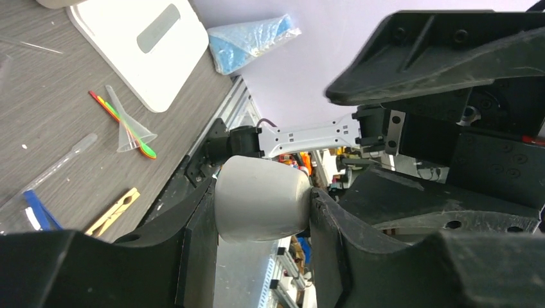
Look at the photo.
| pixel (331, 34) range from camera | 0.717 m |
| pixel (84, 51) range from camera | 0.404 m |
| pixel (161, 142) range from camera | 0.522 m |
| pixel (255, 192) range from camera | 0.123 m |
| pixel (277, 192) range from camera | 0.123 m |
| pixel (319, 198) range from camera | 0.118 m |
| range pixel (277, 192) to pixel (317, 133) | 0.426 m |
